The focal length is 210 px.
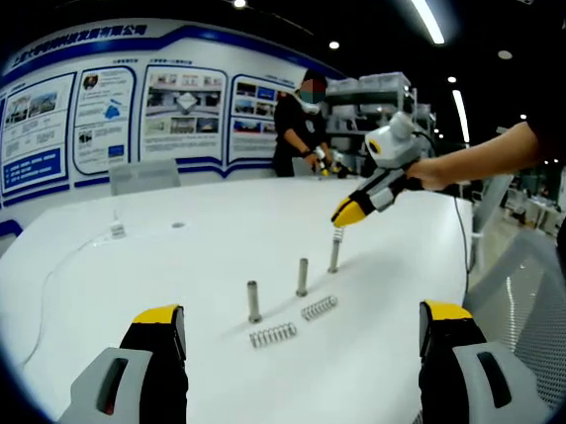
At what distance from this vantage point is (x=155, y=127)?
169.7cm

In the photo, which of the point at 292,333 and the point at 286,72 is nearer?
the point at 292,333

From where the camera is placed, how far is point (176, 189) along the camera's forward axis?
0.959 meters

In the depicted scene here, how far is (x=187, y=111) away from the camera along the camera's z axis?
184.6 centimetres

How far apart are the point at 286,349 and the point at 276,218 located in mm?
434

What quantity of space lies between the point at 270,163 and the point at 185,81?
1494 millimetres

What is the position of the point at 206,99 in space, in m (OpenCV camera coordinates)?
(-0.848, -1.203, 1.923)

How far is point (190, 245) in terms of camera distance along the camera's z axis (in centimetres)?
41.3

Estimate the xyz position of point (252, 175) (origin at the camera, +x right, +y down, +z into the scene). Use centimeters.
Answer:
(-38.0, -45.5, 258.0)

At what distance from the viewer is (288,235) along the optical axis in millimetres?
494

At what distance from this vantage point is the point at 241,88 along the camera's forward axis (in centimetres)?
212.4

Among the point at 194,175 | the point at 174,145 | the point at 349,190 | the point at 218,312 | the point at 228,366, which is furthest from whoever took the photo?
the point at 194,175

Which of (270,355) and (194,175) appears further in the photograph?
(194,175)

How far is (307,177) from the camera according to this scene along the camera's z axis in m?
1.479

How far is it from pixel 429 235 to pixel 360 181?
1.058m

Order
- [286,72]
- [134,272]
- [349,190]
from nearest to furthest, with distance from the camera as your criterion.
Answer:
[134,272]
[349,190]
[286,72]

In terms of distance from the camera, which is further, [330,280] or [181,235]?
[181,235]

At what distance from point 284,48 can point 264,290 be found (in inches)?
120.94

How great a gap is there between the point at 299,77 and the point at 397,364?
124.49 inches

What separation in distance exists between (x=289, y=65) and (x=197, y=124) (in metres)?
1.528

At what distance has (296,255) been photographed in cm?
40.3

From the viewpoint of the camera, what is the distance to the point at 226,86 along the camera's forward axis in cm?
200.4

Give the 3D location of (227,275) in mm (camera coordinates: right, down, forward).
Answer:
(-92, 103, 325)
